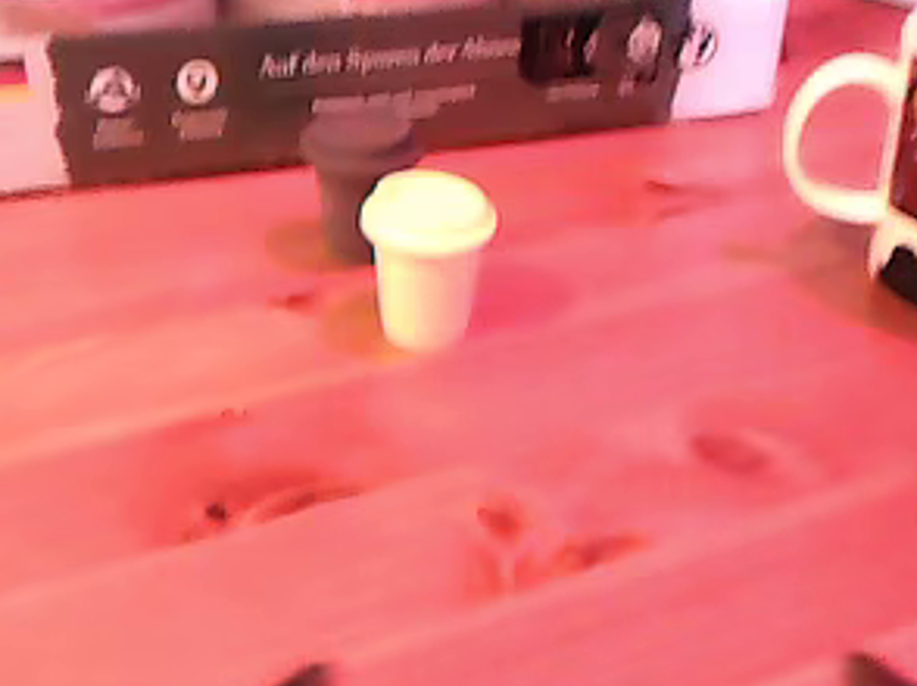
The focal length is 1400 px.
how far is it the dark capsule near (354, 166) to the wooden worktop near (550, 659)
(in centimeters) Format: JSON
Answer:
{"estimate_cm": 16.9}
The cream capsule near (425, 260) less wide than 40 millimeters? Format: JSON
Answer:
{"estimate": true}
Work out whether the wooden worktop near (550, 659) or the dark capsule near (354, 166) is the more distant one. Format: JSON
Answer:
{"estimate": "dark capsule"}
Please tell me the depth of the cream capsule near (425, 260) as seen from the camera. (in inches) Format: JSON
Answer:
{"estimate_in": 14.8}
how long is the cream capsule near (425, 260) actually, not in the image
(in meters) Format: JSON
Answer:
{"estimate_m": 0.051}
